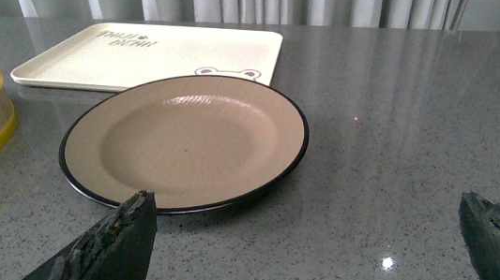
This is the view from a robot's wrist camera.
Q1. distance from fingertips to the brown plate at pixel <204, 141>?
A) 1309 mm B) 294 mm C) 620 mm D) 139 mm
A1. B

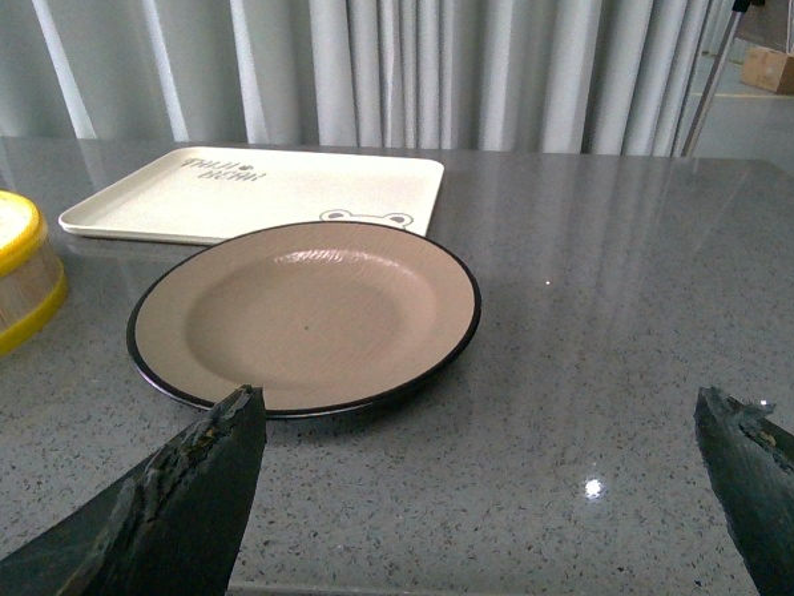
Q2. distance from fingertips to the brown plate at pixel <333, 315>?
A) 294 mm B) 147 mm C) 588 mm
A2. A

